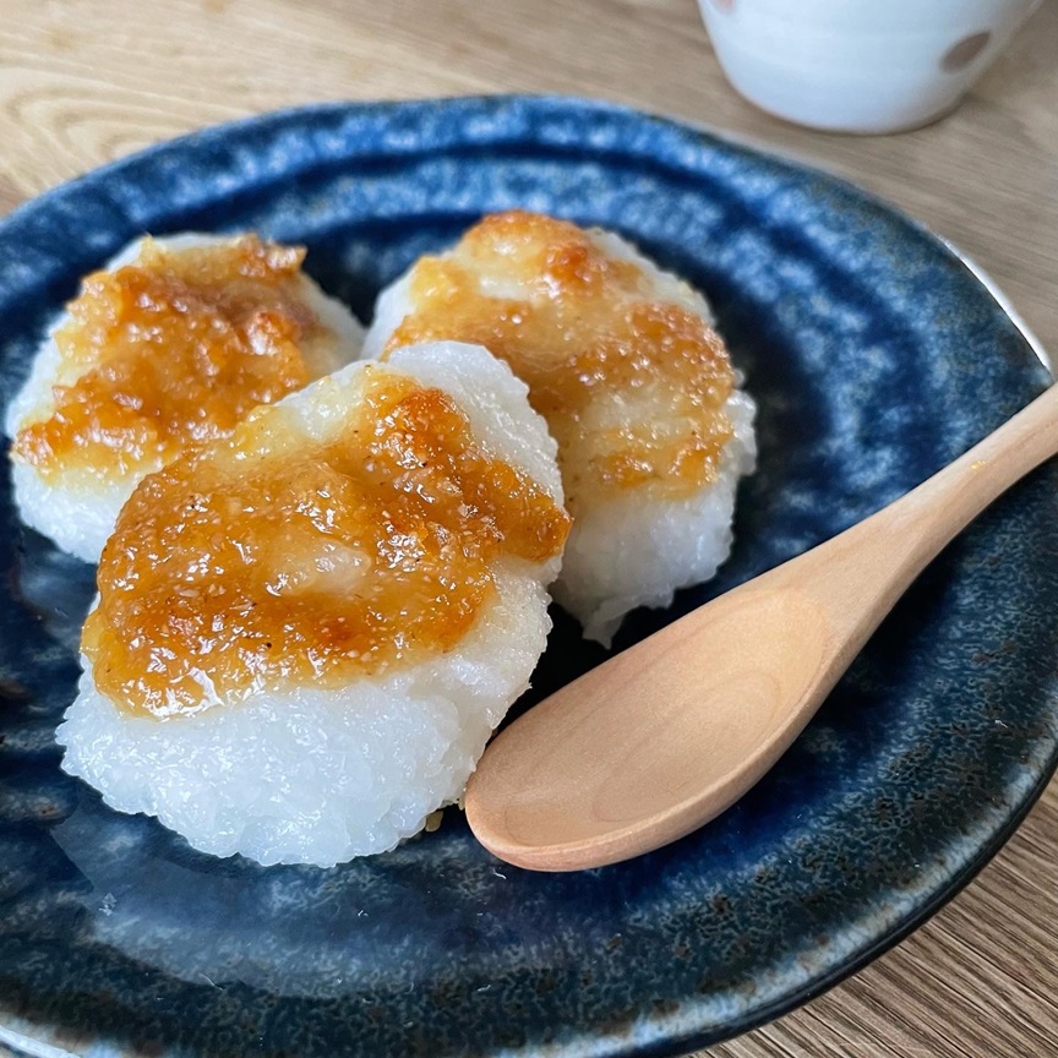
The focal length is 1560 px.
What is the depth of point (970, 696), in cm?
15.9
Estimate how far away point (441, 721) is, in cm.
15.5
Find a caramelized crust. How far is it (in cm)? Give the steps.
Position in the image: (310, 555)
Opposite edges: (82, 643), (523, 474)
Span in the image = √((523 − 82)² + (643 − 474)²) = 472 px
Actual span ≈ 4.8 cm
Depth = focal length × actual span ÷ span in the image = 1560 × 4.8 ÷ 472 = 15.9 cm
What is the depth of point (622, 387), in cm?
18.5
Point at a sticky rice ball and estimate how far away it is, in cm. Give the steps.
Position in the image: (326, 611)
Opposite edges: (150, 813), (524, 387)
Span in the image = √((524 − 150)² + (813 − 387)²) = 567 px
Actual span ≈ 5.8 cm
Depth = focal length × actual span ÷ span in the image = 1560 × 5.8 ÷ 567 = 16.0 cm
